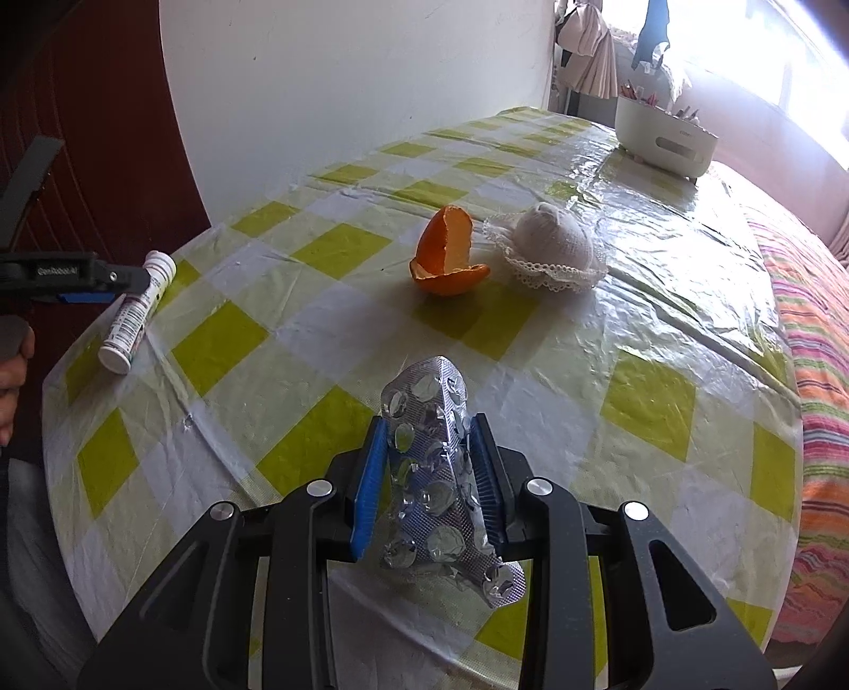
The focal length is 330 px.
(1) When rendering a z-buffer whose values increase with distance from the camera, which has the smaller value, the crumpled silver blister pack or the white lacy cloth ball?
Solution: the crumpled silver blister pack
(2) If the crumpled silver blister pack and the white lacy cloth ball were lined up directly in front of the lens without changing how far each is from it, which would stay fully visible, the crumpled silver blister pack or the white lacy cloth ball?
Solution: the crumpled silver blister pack
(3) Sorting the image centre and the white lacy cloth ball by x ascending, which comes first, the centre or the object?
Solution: the centre
